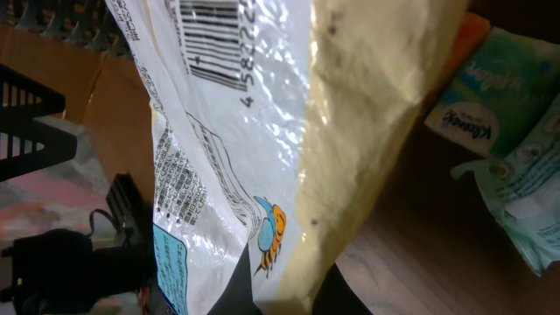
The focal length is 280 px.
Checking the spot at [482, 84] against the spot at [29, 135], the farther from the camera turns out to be the spot at [482, 84].
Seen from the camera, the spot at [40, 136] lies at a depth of 6 inches.
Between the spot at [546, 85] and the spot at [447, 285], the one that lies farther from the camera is the spot at [447, 285].
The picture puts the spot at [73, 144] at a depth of 7 inches.
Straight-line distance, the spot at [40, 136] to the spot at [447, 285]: 11 inches.
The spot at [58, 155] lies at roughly 6 inches from the camera.
